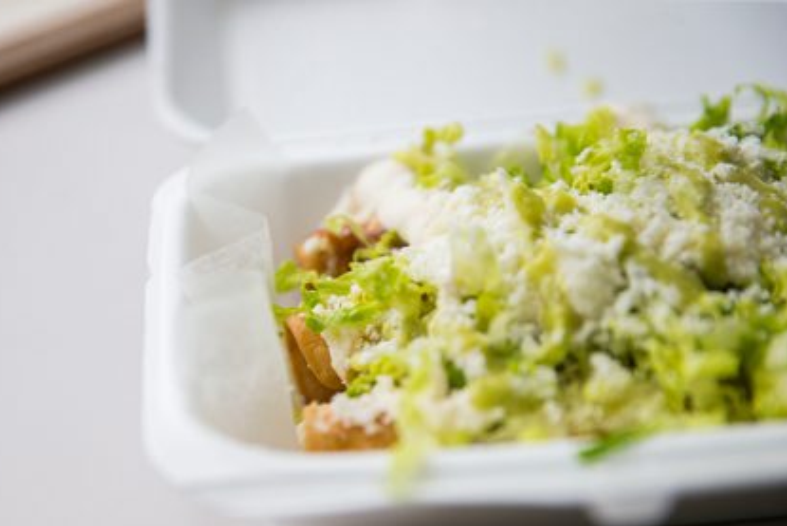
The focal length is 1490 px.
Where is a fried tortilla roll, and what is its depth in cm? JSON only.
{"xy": [342, 432], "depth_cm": 39.8}
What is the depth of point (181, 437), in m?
0.378
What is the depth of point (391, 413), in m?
0.396
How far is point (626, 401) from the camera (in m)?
0.382
